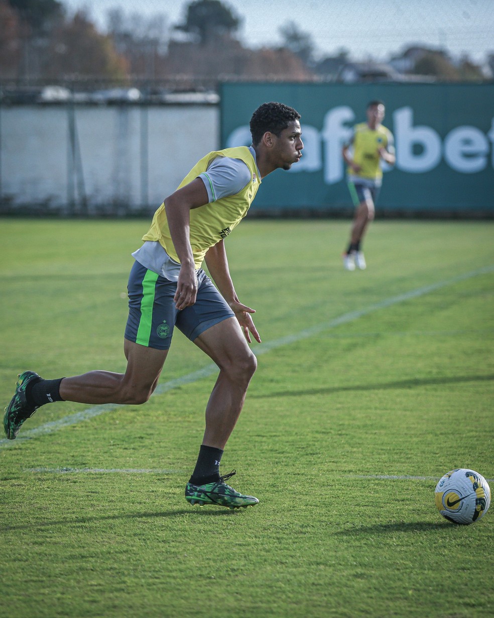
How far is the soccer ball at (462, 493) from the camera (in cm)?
776.6
